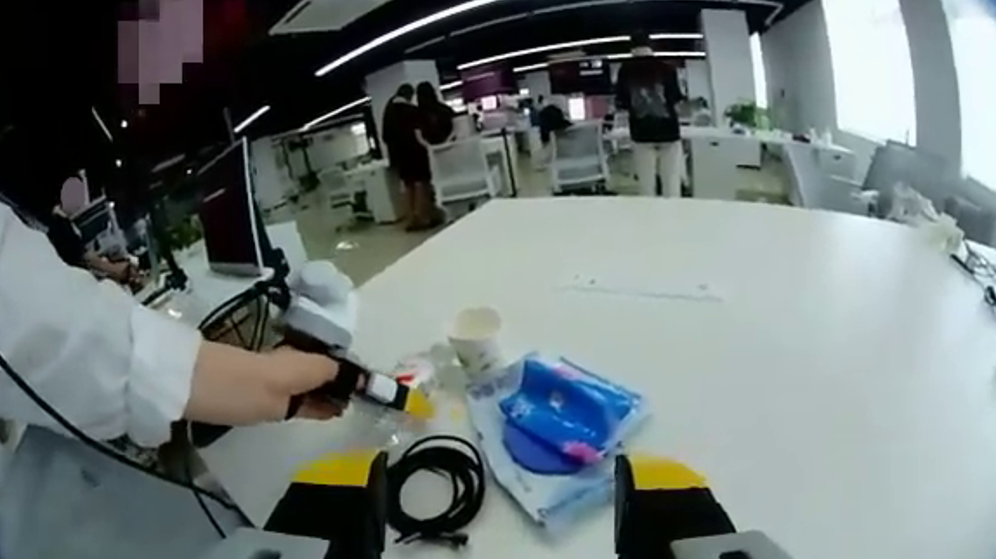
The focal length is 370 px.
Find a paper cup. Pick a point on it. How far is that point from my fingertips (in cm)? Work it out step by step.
Where the fingertips would meet: pixel (526, 446), depth ≈ 12.8 cm
Paper cup: pixel (472, 334), depth ≈ 45.1 cm
Forward = object depth - fingertip depth = 45.1 - 12.8 = 32.3 cm
Right of the fingertips ≈ -4.0 cm
Down from the fingertips ≈ -0.9 cm
Straight-line distance = √(forward² + right² + down²) = √(32.3² + (-4.0)² + (-0.9)²) = 32.6 cm
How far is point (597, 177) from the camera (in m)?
2.783
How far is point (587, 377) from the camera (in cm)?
41.2
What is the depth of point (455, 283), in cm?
73.8
